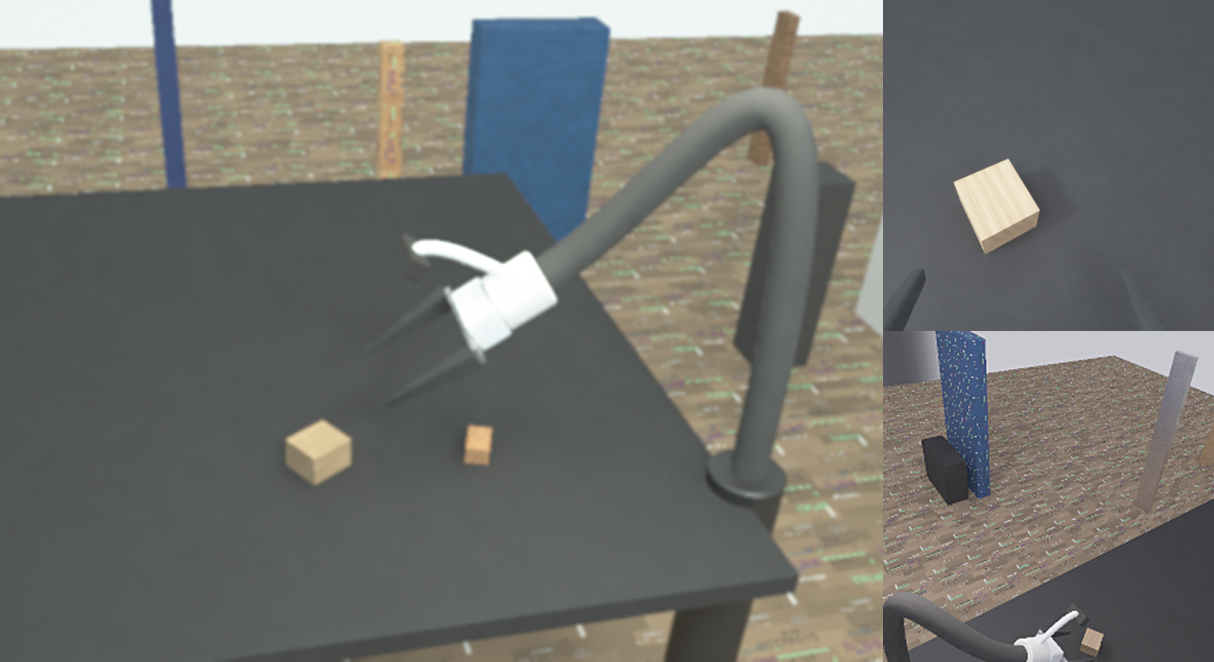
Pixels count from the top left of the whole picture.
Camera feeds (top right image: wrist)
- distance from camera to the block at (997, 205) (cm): 21.7
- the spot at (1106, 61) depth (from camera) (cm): 39.1
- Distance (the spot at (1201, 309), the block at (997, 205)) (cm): 18.6
